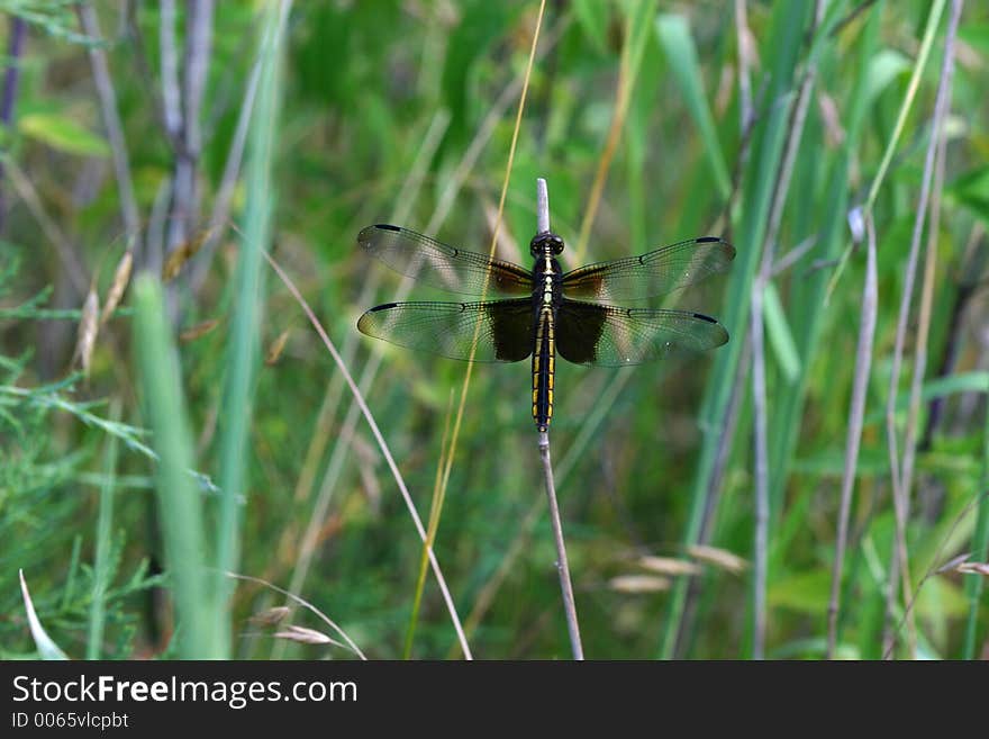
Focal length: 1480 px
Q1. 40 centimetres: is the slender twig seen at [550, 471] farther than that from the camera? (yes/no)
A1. No.

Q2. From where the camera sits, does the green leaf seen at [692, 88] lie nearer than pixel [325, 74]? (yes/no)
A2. Yes.

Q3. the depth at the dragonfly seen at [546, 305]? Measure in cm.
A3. Around 33.1 centimetres.

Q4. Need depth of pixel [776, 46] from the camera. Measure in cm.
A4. Around 34.0 centimetres.

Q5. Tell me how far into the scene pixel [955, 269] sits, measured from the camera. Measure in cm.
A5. Around 40.7 centimetres.

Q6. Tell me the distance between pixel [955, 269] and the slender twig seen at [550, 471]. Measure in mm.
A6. Around 192 millimetres.

